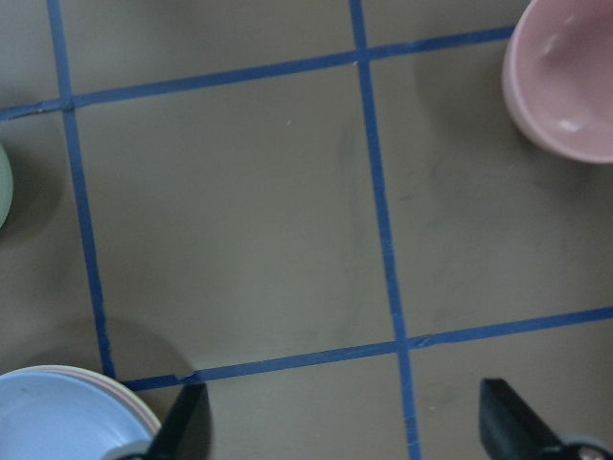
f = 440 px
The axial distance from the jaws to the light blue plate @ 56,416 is 19.4 cm.
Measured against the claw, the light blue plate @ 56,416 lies left.
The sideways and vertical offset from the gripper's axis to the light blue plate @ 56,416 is 22.1 cm to the left and 11.3 cm down.
